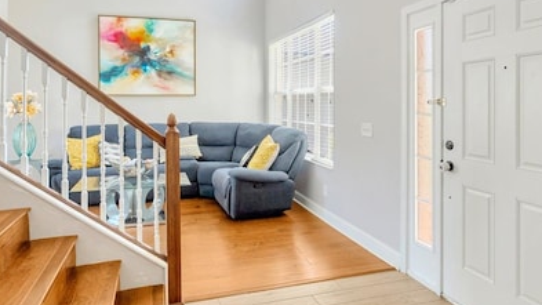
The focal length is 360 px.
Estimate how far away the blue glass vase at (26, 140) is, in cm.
326.5
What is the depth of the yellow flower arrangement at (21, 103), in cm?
328.3
